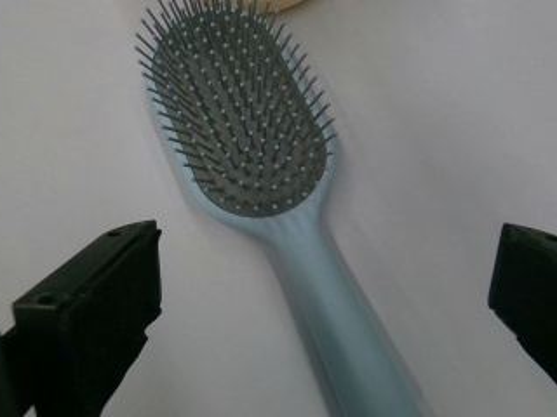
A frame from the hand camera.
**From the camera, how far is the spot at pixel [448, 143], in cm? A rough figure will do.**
20 cm

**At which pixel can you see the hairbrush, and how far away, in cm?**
[267, 174], 17 cm

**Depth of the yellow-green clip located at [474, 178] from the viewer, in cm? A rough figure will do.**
yellow-green clip not visible

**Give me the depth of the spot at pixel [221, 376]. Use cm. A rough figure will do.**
17 cm

